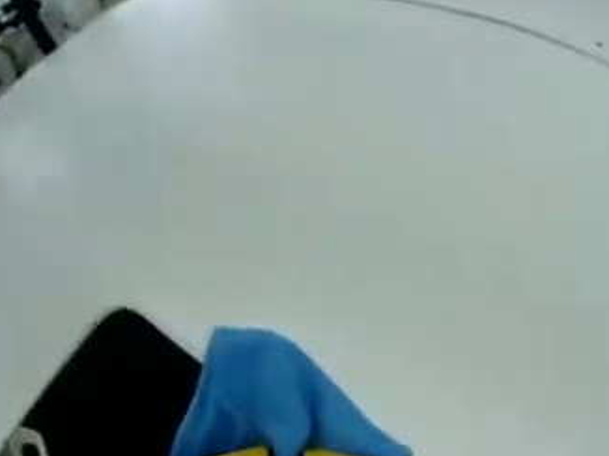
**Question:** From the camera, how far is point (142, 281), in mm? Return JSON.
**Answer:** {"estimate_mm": 183}

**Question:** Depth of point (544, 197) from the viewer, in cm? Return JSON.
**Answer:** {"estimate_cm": 17.8}

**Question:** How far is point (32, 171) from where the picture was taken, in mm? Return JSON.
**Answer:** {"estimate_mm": 276}

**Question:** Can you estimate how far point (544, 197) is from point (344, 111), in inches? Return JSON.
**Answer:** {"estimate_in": 5.1}

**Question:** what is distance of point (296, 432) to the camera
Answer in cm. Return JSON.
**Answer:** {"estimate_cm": 10.1}

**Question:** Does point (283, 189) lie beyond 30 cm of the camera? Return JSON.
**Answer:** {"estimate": false}

